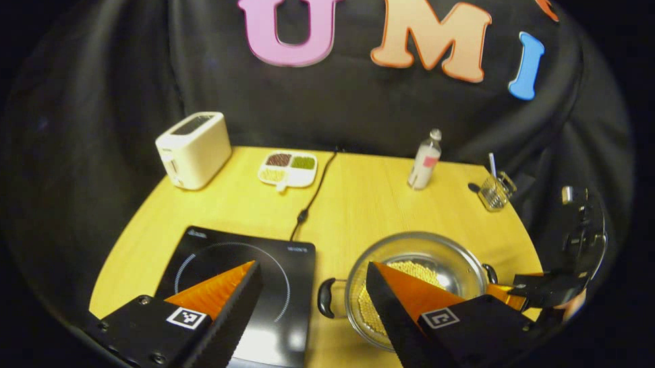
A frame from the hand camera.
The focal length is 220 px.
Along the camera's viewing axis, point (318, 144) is 26.8 inches out.
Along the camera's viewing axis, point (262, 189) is 21.7 inches out.
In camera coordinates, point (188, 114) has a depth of 24.7 inches.
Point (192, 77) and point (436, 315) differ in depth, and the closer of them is point (436, 315).
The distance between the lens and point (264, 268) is 12.8 inches.
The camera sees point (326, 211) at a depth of 20.1 inches.
